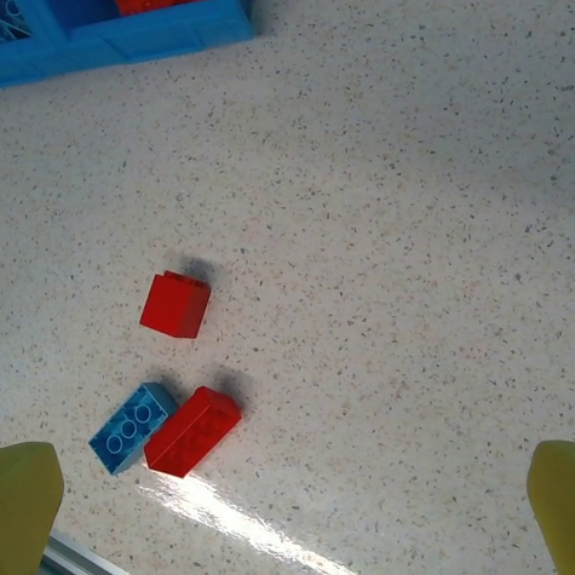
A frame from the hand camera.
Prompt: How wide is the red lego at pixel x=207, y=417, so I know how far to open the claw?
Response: 1.4 inches

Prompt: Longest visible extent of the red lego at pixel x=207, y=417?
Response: 2.7 inches

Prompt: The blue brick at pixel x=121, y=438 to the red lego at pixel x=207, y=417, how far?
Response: 2.9 inches

